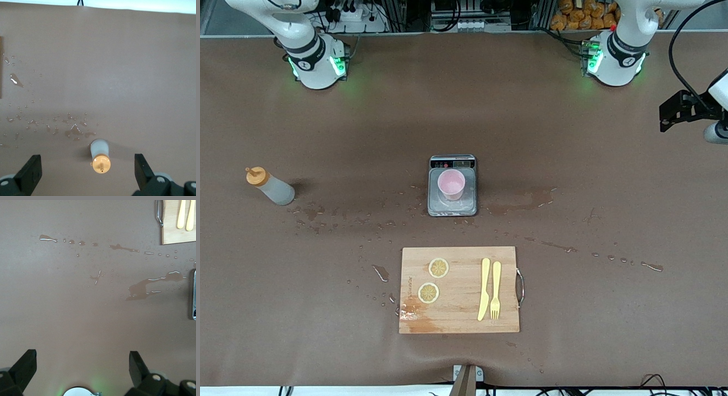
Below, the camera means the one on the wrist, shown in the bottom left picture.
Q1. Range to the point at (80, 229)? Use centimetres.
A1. Looks like 54.9 cm.

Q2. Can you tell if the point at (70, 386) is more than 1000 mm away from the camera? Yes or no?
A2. No.

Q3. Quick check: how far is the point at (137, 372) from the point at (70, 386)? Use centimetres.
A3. 69.2 cm

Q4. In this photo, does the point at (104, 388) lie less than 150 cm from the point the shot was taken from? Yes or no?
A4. Yes.

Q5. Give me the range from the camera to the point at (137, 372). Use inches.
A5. I'd say 4.7 in.

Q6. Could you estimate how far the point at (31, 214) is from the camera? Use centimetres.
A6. Around 53.1 cm.

